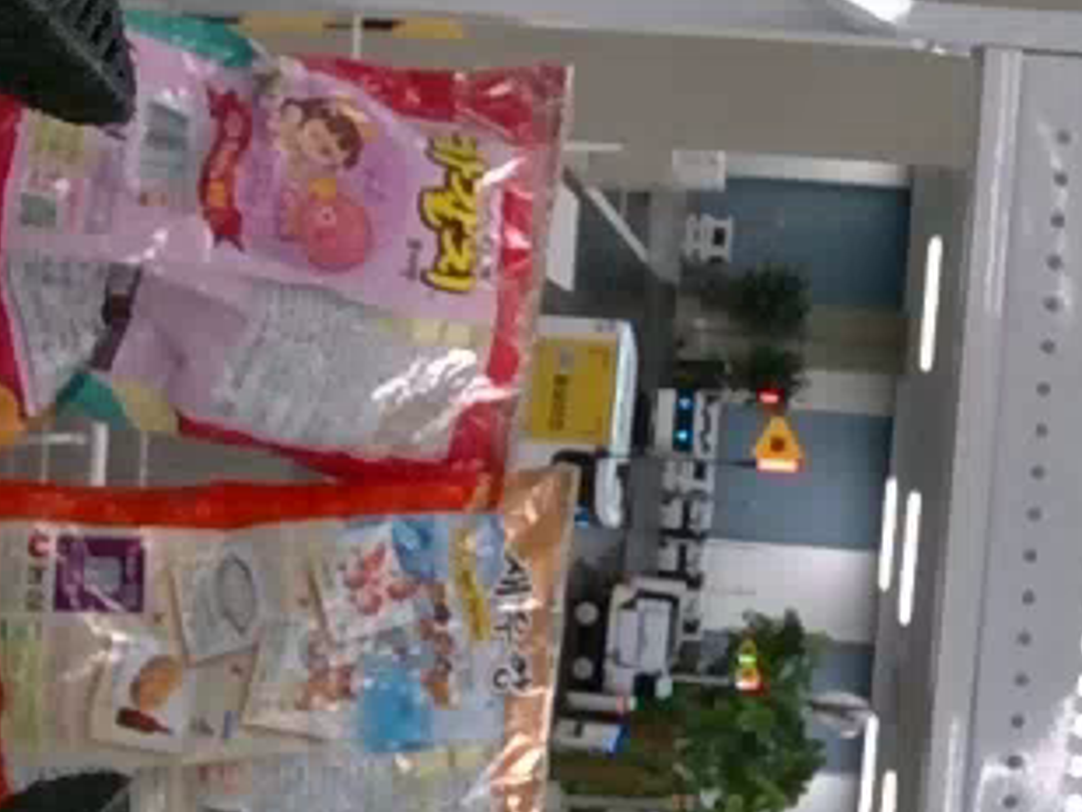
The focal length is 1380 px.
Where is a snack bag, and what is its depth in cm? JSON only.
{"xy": [288, 264], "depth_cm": 45.2}
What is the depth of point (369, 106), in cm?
48.4
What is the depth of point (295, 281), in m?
0.454
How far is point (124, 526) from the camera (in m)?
0.471
